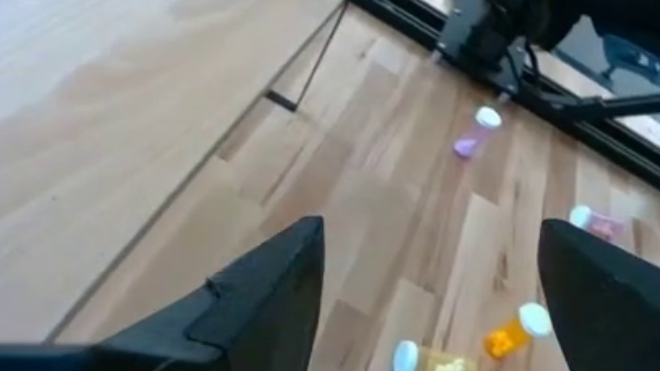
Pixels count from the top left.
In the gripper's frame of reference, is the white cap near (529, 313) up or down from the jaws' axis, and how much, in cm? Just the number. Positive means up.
-21.0

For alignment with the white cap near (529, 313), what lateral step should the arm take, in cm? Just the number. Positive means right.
9.8

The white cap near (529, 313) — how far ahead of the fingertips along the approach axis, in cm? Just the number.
25.6

